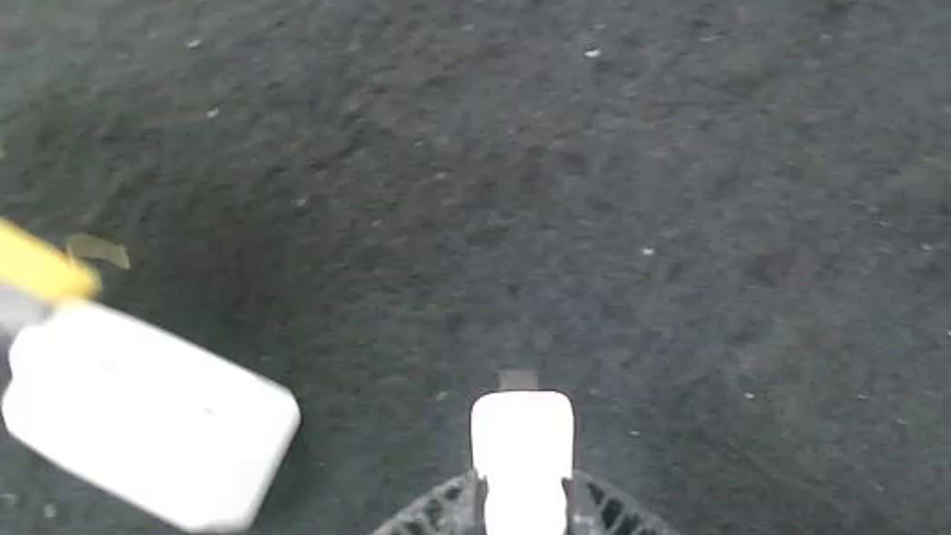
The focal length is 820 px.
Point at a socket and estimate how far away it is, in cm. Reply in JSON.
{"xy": [148, 439], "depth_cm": 15.7}
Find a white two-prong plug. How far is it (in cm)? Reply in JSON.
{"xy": [524, 514], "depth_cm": 12.0}
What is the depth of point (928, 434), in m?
0.168
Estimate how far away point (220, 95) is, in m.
0.188
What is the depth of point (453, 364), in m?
0.176
